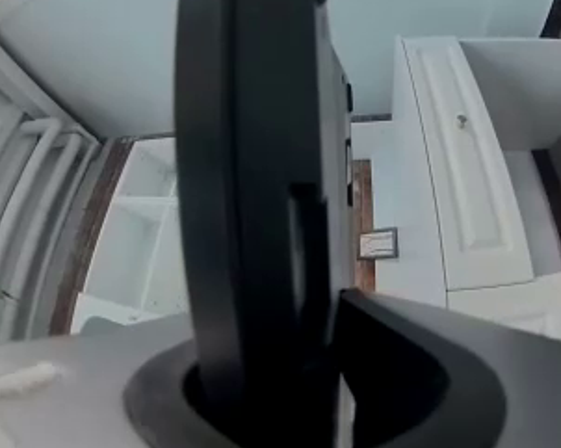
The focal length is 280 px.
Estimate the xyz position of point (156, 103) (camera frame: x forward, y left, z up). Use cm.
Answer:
(135.2, 67.1, 60.3)

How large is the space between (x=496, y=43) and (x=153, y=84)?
1419mm

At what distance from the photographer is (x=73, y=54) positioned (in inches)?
42.34

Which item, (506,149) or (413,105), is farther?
(506,149)

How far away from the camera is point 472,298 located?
14.01 inches

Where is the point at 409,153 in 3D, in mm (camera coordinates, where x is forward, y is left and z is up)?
(587, -297, 154)

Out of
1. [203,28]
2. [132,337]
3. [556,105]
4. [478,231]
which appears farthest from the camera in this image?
[556,105]

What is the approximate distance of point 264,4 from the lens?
0.048 meters

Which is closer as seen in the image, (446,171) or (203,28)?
(203,28)

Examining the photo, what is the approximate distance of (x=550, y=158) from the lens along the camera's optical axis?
0.849 meters

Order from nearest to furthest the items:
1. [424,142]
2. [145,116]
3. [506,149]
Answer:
[424,142], [506,149], [145,116]

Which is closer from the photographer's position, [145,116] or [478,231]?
[478,231]

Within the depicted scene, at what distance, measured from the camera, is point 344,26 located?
0.801 meters

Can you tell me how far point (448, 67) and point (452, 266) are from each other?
0.423 meters

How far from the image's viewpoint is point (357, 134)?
94.9 centimetres

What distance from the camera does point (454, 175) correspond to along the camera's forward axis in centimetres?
41.1

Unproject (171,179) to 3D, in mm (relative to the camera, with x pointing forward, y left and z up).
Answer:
(1311, 519, 196)

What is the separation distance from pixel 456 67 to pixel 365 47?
0.525 m

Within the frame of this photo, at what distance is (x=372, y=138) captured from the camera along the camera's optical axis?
37.65 inches

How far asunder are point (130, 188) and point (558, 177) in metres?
1.802

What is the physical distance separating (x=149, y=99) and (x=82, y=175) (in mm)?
638

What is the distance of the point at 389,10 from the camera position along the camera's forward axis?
70.8cm

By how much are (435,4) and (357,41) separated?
1.026 feet
